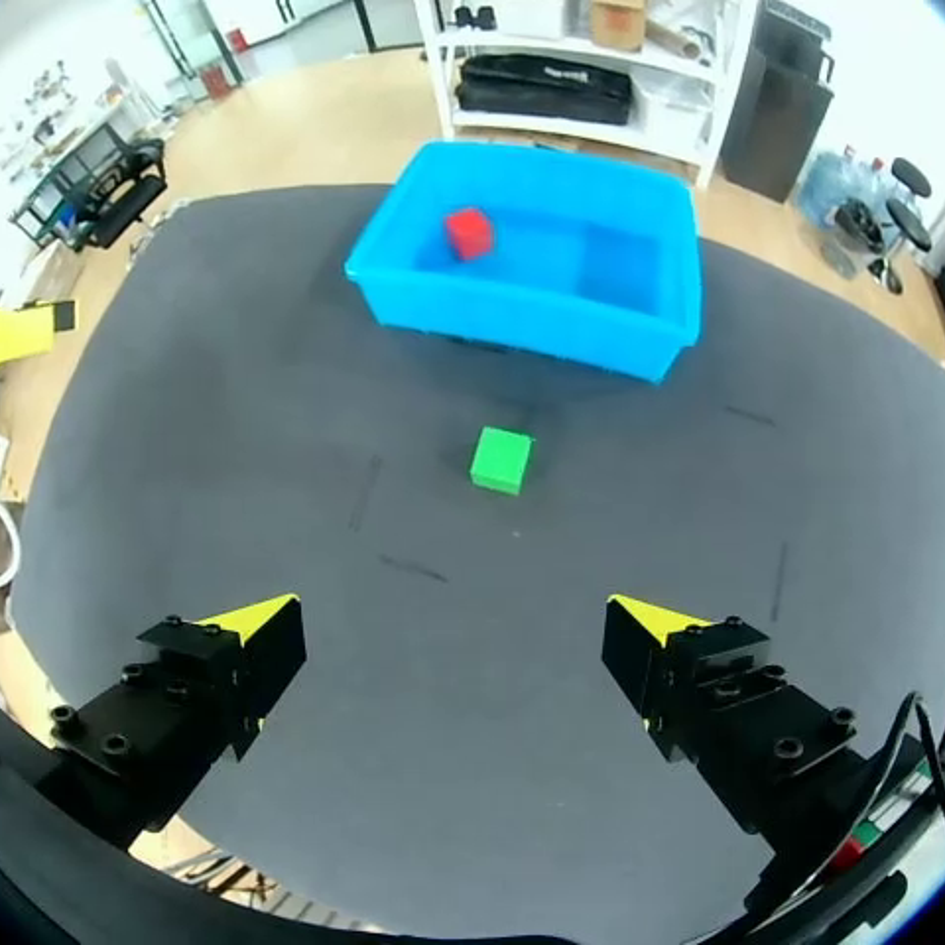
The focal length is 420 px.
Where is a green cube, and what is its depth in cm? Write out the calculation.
Position in the image: (501, 457)
Opposite edges: (493, 488), (507, 432)
Size in pixels = √((507 − 493)² + (488 − 432)²) = 58 px
Physical size ≈ 3.4 cm
Depth = focal length × physical size ÷ size in pixels = 420 × 3.4 ÷ 58 = 24.6 cm
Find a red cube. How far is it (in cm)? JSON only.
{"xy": [471, 231], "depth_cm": 29.4}
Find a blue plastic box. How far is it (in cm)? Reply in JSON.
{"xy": [589, 280], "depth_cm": 30.4}
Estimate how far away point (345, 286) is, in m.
0.333
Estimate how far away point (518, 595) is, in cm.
24.6
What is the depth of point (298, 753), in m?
0.224
